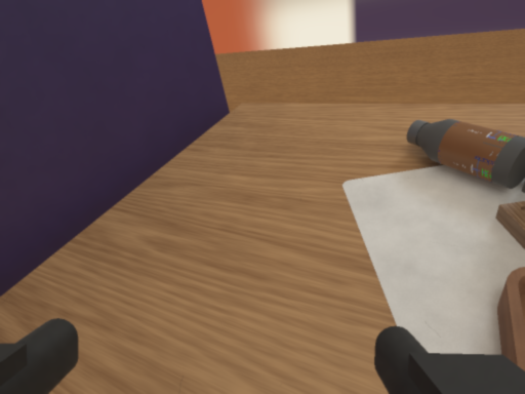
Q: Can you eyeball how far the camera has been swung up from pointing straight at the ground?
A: Around 55 degrees
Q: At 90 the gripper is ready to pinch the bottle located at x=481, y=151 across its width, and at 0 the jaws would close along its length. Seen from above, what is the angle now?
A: Around 57 degrees
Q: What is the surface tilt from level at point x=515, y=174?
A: Around 90 degrees
